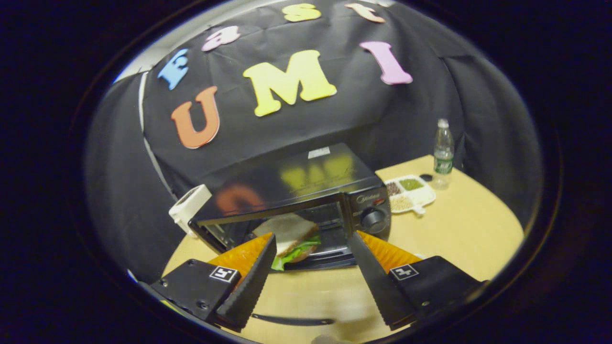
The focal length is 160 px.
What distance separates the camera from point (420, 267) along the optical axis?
0.194ft

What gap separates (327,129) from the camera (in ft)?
1.948

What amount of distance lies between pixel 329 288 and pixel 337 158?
29.7 centimetres

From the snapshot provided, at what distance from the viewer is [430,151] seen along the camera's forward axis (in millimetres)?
580

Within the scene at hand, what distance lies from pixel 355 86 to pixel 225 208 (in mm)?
640

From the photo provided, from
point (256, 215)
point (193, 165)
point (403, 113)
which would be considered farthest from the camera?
point (193, 165)

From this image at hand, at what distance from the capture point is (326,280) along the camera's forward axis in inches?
9.39

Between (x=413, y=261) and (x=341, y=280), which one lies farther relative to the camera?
(x=341, y=280)

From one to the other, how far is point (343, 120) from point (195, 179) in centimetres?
83.0

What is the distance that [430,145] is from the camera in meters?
0.567

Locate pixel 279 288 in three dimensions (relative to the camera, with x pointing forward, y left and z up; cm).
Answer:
(23.9, 6.2, -27.3)

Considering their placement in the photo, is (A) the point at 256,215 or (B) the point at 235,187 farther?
(B) the point at 235,187

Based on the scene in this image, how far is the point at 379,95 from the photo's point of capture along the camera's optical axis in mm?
510

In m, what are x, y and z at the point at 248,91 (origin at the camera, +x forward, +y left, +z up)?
(0.532, 0.257, 0.407)

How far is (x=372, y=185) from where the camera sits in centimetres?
18.4

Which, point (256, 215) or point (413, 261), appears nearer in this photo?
point (413, 261)

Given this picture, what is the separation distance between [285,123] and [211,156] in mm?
412

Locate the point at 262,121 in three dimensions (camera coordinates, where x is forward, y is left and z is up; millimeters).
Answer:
(585, 189, 253)

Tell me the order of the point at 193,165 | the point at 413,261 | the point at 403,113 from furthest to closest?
1. the point at 193,165
2. the point at 403,113
3. the point at 413,261

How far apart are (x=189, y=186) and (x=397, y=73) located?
1260mm

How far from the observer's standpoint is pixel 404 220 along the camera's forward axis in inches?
12.33

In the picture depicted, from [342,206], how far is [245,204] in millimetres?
149

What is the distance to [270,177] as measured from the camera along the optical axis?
0.313m
